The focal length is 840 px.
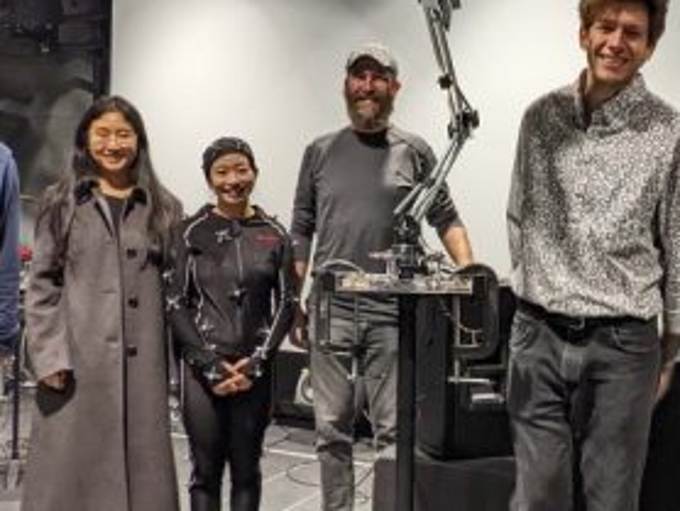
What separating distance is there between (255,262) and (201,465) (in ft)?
2.12

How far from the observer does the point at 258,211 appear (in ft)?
9.12

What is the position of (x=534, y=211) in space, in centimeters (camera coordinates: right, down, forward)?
(46, -10, 191)

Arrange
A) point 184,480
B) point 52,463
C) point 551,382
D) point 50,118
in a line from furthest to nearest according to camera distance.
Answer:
point 50,118 → point 184,480 → point 52,463 → point 551,382

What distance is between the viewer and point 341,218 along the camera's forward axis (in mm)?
2873

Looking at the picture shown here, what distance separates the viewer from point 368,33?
4.94 metres

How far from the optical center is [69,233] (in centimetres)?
265

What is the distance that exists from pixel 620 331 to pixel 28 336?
178 centimetres

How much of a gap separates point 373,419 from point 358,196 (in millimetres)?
758

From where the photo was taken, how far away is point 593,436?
1.82 metres

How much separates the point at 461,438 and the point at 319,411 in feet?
2.37

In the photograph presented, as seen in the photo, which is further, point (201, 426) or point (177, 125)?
point (177, 125)

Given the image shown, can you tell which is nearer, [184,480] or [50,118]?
[184,480]

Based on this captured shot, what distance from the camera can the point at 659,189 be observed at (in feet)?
5.82

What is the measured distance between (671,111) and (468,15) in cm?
294

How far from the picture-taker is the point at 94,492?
8.76ft

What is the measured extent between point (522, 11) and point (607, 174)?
2889 millimetres

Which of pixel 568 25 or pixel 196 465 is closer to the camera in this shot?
pixel 196 465

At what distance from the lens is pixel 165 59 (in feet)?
18.6

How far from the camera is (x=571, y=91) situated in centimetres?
190

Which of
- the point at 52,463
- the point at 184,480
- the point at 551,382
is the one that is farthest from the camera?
the point at 184,480

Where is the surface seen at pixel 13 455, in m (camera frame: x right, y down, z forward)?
(-1.52, 0.94, 4.27)

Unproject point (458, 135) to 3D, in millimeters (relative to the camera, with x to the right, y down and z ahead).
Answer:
(280, -281, 1931)
